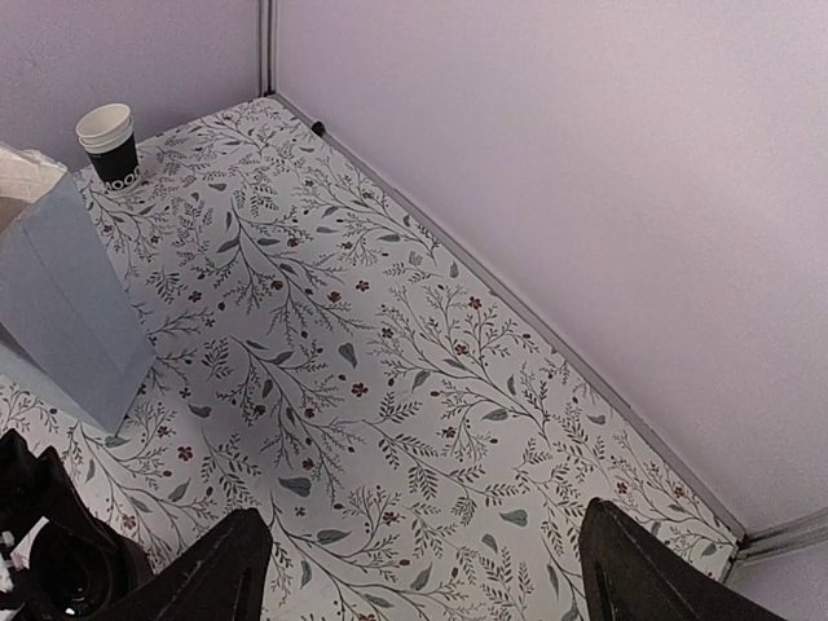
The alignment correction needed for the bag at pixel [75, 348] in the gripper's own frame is 0.29 meters left and 0.07 meters down.
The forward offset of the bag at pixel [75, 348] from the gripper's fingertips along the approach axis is 0.19 meters.
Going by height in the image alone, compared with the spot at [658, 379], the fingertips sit lower.
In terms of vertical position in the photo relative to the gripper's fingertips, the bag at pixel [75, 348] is further up.
